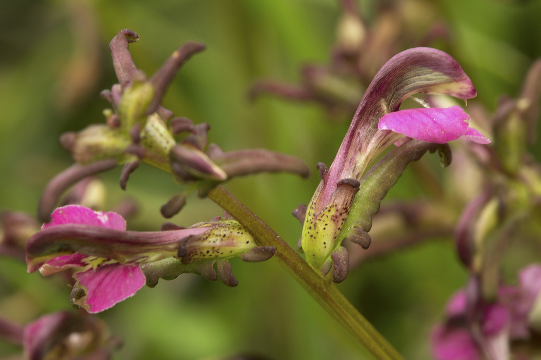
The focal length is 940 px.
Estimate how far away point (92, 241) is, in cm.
7.0
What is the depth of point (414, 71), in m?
0.078
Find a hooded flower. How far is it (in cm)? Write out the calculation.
Location: (124, 252)
Opposite edges: (26, 259), (273, 250)
Size in the image = √((273 − 26)² + (259 − 250)²) = 247 px
Real size ≈ 1.9 cm
Depth = focal length × real size / size in the image = 940 × 1.9 / 247 = 7.2 cm
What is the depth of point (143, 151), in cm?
7.1
